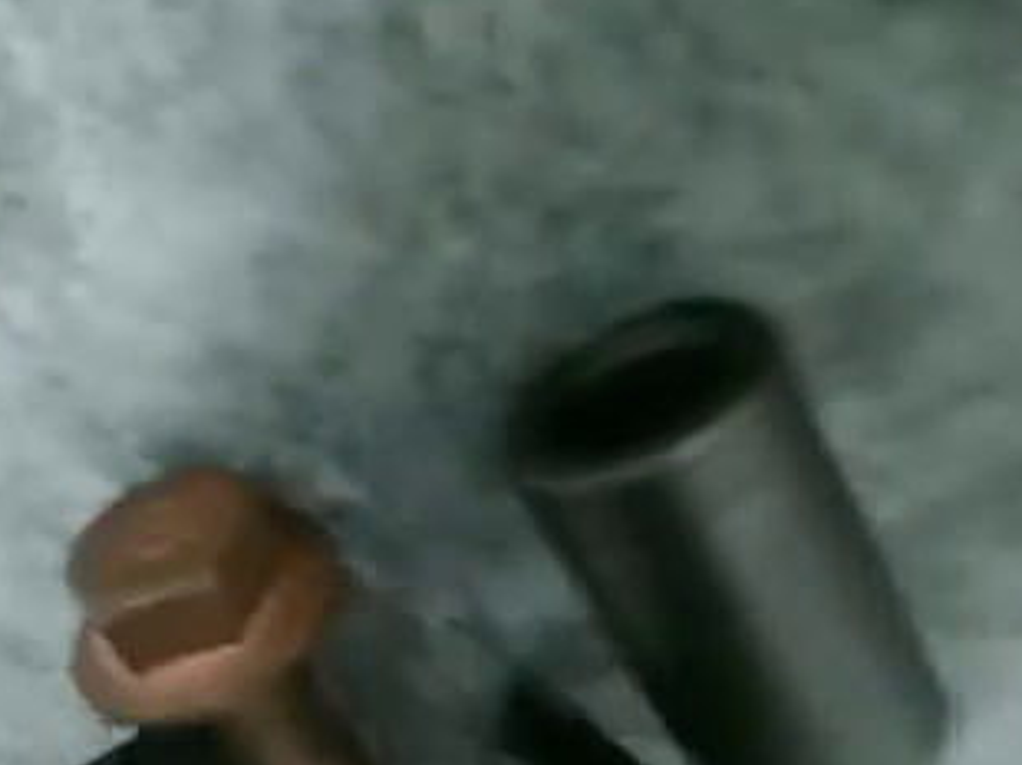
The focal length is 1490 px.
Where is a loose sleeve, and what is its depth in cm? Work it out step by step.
Location: (720, 558)
Edge pixels: (610, 638), (861, 513)
Span in the image = sqrt((861 - 610)**2 + (638 - 513)**2) = 280 px
True span ~ 1.7 cm
Distance from the camera = focal length * true span / span in the image = 1490 * 1.7 / 280 = 9.0 cm
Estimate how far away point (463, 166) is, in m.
0.095
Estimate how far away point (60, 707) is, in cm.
12.9
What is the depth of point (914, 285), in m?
0.095
